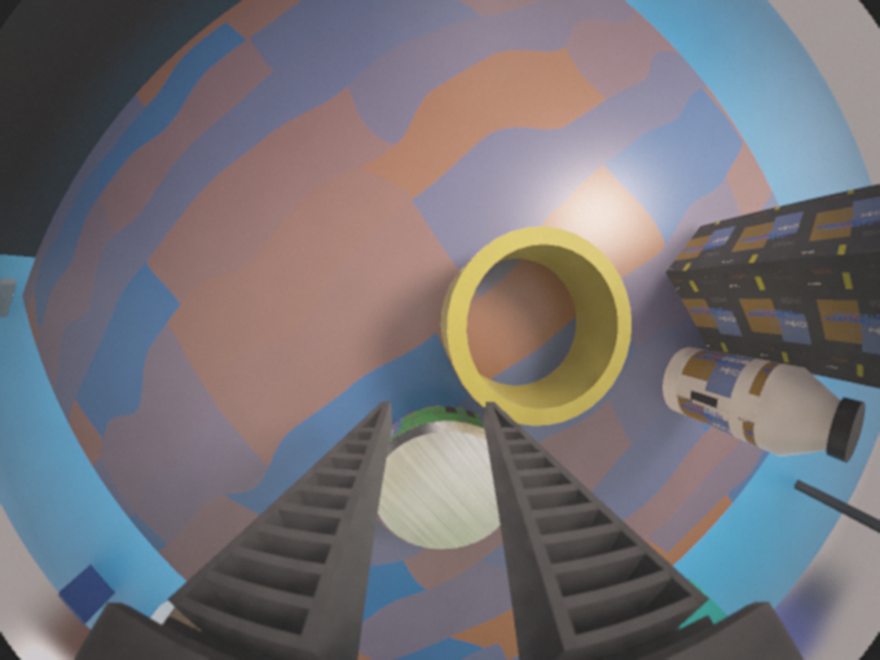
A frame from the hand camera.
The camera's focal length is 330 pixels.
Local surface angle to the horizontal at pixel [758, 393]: 89°
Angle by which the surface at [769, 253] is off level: 90°
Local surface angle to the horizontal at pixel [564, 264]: 90°
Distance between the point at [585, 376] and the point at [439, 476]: 92mm
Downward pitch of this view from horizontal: 85°
